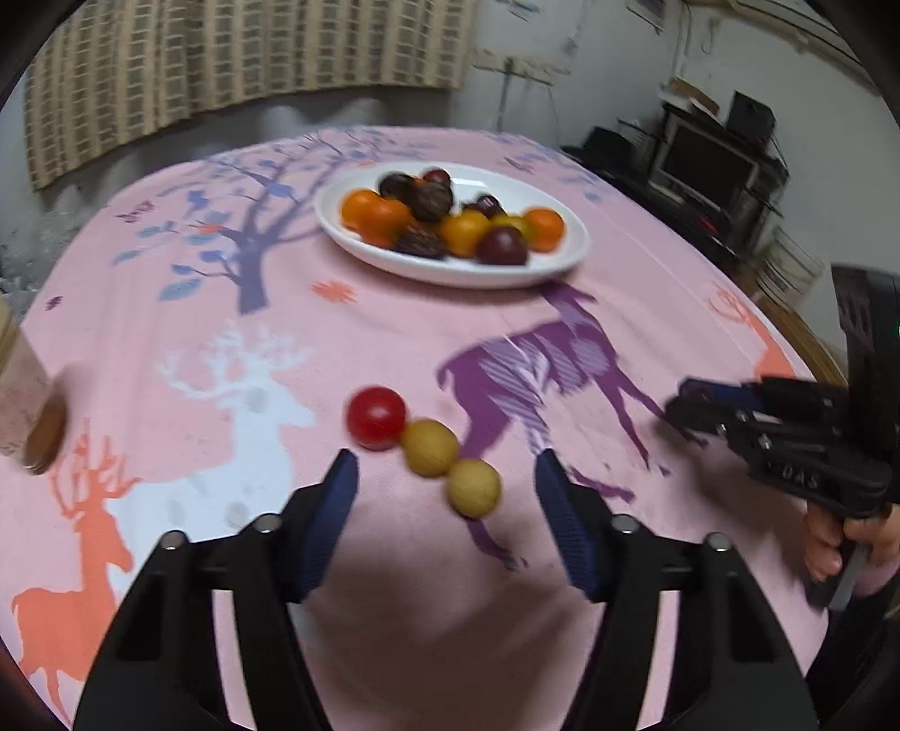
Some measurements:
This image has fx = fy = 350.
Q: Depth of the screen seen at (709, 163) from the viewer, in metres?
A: It's 0.915 m away.
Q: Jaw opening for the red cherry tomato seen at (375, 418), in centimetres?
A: Just about 2.8 cm.
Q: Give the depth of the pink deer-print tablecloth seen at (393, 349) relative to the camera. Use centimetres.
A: 20.8 cm, roughly.
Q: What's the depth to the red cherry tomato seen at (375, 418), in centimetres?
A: Looks like 15.3 cm.
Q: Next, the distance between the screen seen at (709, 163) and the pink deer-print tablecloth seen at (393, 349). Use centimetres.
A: Close to 156.3 cm.
